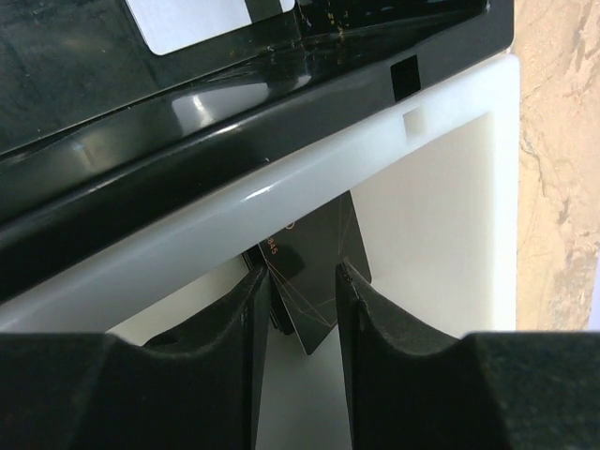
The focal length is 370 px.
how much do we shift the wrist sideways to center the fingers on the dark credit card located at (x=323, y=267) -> right by 0.4 inches
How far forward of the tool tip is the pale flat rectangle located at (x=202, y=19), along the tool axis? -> 1.6 inches
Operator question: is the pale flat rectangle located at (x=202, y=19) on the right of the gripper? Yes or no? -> no
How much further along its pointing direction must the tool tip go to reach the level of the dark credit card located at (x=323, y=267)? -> 0.4 inches
